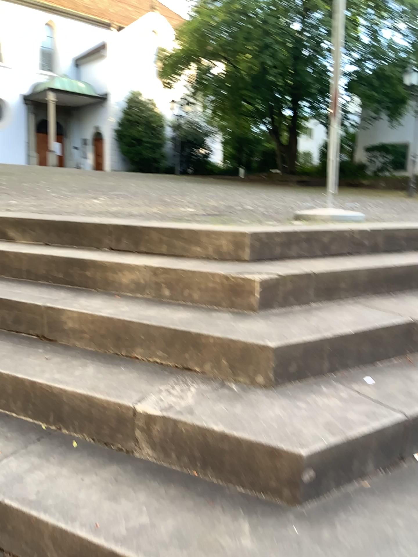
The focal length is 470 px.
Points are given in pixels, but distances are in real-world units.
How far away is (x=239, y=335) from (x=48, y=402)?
2.19 ft

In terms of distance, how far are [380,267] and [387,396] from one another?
1.10 m

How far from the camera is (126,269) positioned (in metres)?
2.17

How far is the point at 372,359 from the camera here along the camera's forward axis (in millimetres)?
1694

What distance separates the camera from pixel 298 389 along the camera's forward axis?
1.42 meters

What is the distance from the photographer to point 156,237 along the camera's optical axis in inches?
95.6

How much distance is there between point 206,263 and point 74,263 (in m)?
0.68

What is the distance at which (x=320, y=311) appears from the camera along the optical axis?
1815 mm

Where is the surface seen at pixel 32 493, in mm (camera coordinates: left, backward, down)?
(440, -1169, 555)

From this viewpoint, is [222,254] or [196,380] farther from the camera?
[222,254]

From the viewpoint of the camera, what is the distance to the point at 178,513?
1.11 metres

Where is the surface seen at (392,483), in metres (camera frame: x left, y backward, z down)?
(-0.49, -1.26, 0.57)

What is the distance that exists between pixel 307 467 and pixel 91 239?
1.77 metres

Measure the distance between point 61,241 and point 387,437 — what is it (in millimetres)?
1919

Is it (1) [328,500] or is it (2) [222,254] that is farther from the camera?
(2) [222,254]

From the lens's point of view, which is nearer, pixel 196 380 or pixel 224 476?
pixel 224 476

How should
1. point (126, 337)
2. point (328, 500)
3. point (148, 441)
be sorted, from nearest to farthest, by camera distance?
point (328, 500) < point (148, 441) < point (126, 337)

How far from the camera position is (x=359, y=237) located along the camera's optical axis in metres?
2.68

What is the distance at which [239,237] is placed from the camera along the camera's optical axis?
231 cm

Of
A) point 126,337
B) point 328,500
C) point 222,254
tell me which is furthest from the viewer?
point 222,254

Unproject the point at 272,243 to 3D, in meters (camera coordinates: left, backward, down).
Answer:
(-0.32, -2.36, -0.14)

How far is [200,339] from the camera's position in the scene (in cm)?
161

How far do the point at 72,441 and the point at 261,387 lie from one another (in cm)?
61
